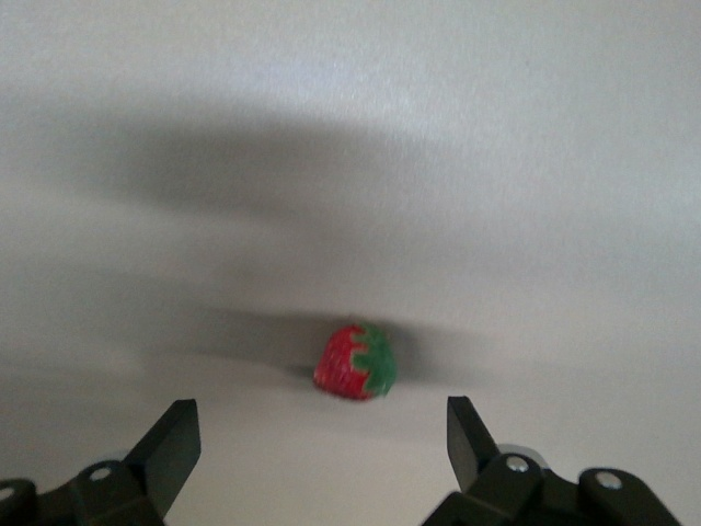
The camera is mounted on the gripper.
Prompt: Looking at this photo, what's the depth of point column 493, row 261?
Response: 0.169 m.

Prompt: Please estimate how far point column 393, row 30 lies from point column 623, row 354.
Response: 0.164 m.

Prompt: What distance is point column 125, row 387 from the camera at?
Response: 0.174 m.

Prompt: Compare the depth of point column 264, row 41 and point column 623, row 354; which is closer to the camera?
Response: Point column 264, row 41.

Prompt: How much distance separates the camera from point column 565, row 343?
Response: 0.181 m.

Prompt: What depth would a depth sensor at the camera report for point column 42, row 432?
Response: 0.177 m.

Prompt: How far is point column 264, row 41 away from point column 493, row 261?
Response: 0.117 m.

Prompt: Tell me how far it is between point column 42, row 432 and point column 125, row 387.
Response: 0.042 m.

